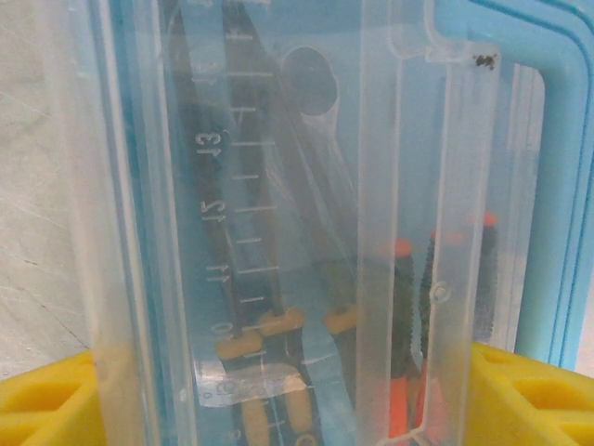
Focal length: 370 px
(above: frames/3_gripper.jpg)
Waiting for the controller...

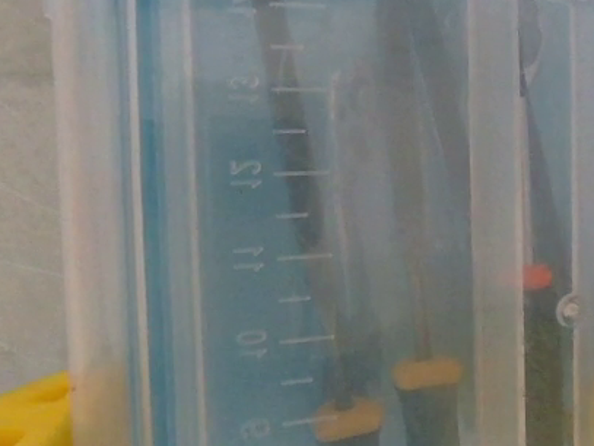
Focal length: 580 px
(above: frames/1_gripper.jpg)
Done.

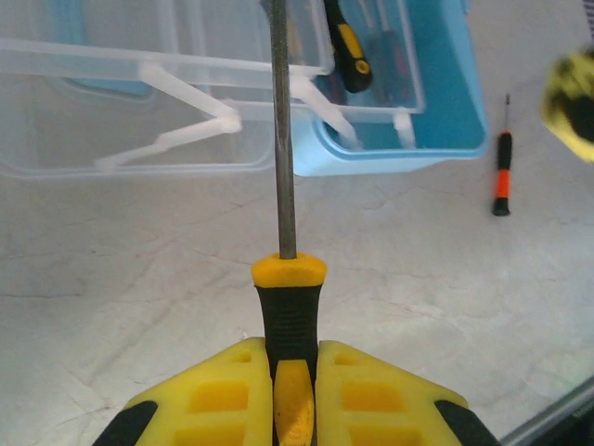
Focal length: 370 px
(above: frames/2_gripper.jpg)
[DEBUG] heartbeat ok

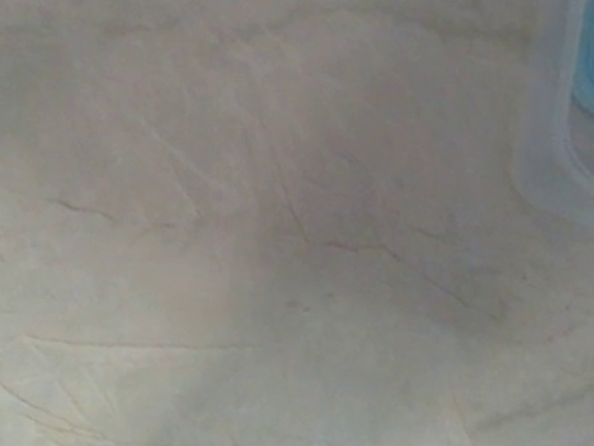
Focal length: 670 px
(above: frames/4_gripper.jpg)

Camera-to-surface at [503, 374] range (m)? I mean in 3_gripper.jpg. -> 0.071 meters.
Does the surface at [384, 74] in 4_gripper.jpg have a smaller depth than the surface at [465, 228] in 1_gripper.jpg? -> No.
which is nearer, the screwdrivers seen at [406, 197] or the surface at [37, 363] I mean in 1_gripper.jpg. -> The screwdrivers seen at [406, 197].
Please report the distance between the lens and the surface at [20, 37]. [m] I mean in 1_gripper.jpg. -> 0.169 meters.
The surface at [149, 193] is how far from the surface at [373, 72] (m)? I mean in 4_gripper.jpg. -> 0.121 meters.
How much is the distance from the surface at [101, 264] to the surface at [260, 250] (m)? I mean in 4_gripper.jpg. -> 0.065 meters.
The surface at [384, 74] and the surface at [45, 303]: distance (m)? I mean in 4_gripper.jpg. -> 0.183 meters.
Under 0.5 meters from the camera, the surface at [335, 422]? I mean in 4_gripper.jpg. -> Yes.
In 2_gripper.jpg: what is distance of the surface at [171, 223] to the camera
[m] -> 0.239 meters.
